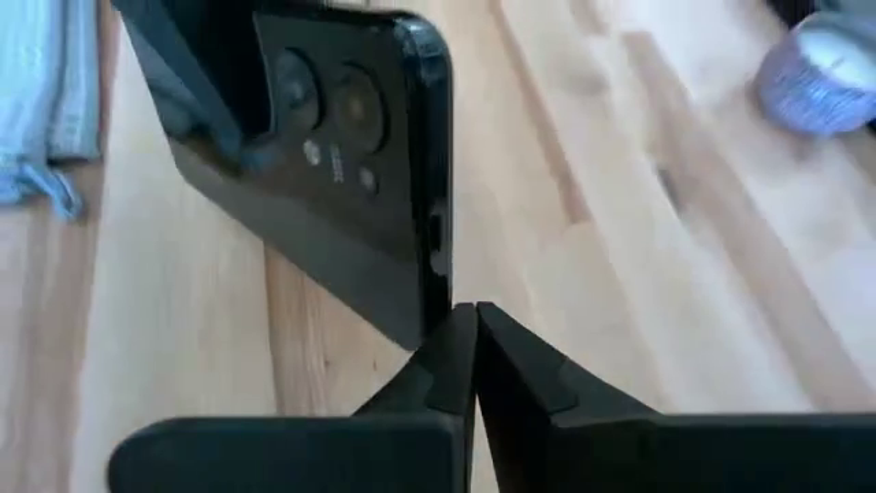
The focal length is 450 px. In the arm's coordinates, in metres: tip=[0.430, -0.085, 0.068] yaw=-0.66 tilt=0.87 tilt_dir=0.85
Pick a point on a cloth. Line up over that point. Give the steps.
Cloth: pixel (49, 69)
Spot straight below the gripper: (446, 386)
Gap right in the picture ≈ -0.195 m
Gap up in the picture ≈ 0.142 m
Picture right, in the arm's axes = (cos(yaw), sin(yaw)) = (cos(-0.66), sin(-0.66)) = (0.790, -0.613)
Picture up, in the arm's axes = (-sin(yaw), cos(yaw)) = (0.613, 0.790)
Move = gap right × picture right + gap up × picture up = -0.195 × (0.790, -0.613) + 0.142 × (0.613, 0.790) = (-0.067, 0.232) m
New position = tip + move = (0.430, -0.085) + (-0.067, 0.232) = (0.363, 0.147) m
Distance to move = √((-0.067)² + 0.232²) = 0.241 m
Lined up before moving (within 0.02 m)? 0.241 ≥ 0.02, so no
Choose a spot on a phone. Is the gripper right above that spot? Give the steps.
Phone: pixel (305, 86)
Spot straight below the gripper: (446, 386)
Gap right in the picture ≈ -0.040 m
Gap up in the picture ≈ 0.036 m
Picture right, in the arm's axes = (cos(yaw), sin(yaw)) = (cos(-0.66), sin(-0.66)) = (0.790, -0.613)
Picture up, in the arm's axes = (-sin(yaw), cos(yaw)) = (0.613, 0.790)
Move = gap right × picture right + gap up × picture up = -0.040 × (0.790, -0.613) + 0.036 × (0.613, 0.790) = (-0.010, 0.053) m
New position = tip + move = (0.430, -0.085) + (-0.010, 0.053) = (0.420, -0.032) m
Distance to move = √((-0.010)² + 0.053²) = 0.054 m
Lined up (within 0.02 m)? 0.054 ≥ 0.02, so no
